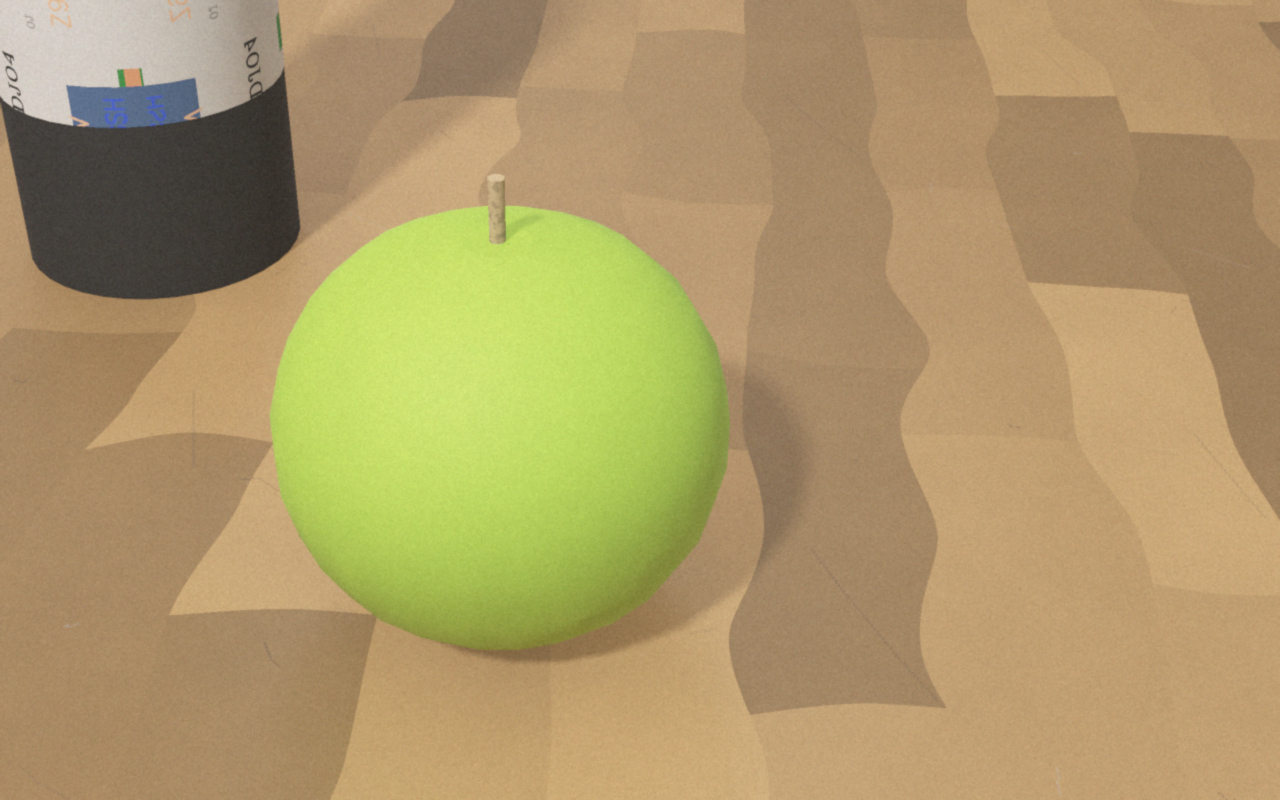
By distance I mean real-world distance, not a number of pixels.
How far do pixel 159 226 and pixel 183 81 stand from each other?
3.2cm

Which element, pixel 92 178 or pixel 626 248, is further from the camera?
pixel 92 178

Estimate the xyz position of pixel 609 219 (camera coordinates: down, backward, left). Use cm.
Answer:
(-4.2, -39.4, 0.7)

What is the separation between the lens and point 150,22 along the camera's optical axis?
327mm

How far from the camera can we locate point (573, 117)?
0.442 m

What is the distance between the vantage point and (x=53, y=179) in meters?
0.347

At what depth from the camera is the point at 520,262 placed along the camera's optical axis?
24.2 centimetres

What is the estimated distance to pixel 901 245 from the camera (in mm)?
387

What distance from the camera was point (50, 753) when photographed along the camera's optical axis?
0.818 feet

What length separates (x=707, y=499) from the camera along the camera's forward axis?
254 mm

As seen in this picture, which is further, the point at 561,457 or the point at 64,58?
the point at 64,58

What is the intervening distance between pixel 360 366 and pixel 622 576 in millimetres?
49

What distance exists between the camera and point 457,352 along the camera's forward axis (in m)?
0.232

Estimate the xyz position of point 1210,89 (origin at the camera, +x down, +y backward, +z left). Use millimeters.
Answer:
(-86, -467, -159)

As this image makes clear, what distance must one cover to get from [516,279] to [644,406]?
0.085 feet

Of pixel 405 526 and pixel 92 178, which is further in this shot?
pixel 92 178

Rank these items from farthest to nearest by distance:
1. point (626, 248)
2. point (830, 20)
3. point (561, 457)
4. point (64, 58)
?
point (830, 20) > point (64, 58) > point (626, 248) > point (561, 457)

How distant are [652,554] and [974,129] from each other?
0.233 meters

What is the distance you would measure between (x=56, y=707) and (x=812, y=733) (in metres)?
0.116

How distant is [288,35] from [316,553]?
0.890 feet

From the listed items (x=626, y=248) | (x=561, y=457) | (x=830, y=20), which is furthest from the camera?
(x=830, y=20)

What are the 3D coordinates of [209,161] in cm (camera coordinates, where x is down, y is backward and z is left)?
(-4.9, -34.8, 8.9)

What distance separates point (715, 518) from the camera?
300 millimetres
